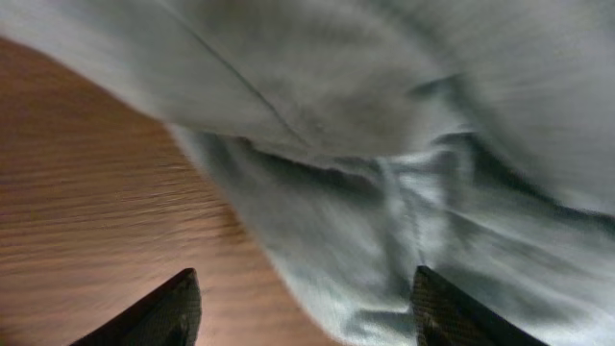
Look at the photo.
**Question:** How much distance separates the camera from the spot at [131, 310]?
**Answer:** Roughly 67 mm

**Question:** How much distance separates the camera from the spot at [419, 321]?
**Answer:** Roughly 90 mm

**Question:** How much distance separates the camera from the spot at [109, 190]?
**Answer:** Roughly 108 mm

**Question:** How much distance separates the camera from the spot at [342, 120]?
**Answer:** Roughly 98 mm

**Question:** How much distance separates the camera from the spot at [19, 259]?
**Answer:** Roughly 115 mm

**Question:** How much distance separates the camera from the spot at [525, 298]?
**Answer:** Roughly 111 mm

